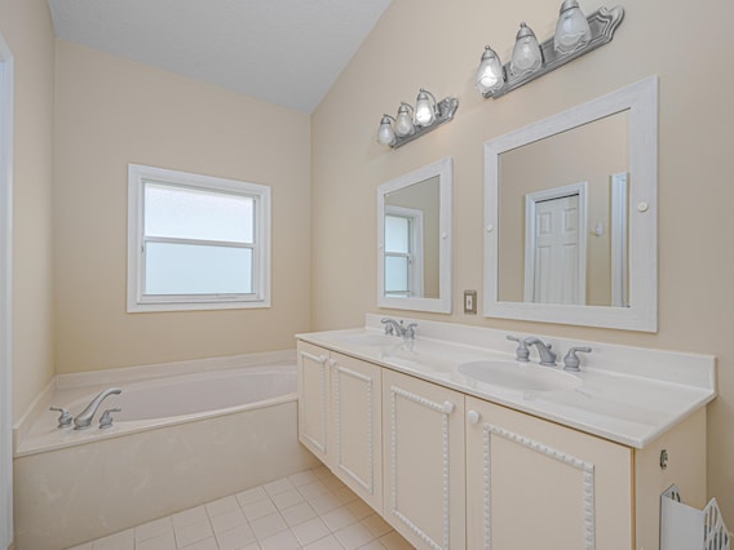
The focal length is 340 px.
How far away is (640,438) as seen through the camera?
2.36 ft

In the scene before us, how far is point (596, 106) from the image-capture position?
1.25 meters

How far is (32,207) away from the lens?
1.69 m

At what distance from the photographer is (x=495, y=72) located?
1.47 meters

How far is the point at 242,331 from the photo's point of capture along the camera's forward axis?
2789 millimetres

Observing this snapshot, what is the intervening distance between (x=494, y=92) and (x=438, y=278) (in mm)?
901

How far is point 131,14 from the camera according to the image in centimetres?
203

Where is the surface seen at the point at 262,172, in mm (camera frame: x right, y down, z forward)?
(-879, -865, 2880)

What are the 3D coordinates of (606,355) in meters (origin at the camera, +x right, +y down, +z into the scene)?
(0.82, 0.28, 1.20)

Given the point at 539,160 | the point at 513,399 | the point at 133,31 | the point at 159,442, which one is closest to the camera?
the point at 513,399

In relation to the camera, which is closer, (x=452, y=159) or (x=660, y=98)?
(x=660, y=98)

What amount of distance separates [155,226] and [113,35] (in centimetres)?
121

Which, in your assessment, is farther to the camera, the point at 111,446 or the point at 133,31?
the point at 133,31

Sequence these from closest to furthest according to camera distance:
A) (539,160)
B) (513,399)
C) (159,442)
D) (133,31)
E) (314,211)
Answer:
(513,399)
(539,160)
(159,442)
(133,31)
(314,211)

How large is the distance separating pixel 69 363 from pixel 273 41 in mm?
2513

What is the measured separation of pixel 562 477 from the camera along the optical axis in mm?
853

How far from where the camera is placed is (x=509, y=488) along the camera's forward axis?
965 millimetres

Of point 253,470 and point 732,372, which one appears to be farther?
point 253,470

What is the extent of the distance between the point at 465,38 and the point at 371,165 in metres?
0.89

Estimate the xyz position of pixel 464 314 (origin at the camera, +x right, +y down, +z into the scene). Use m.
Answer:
(0.48, 0.20, 1.72)

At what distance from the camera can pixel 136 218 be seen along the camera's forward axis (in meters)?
2.37

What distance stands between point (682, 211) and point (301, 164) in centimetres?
266

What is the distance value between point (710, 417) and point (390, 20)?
97.7 inches
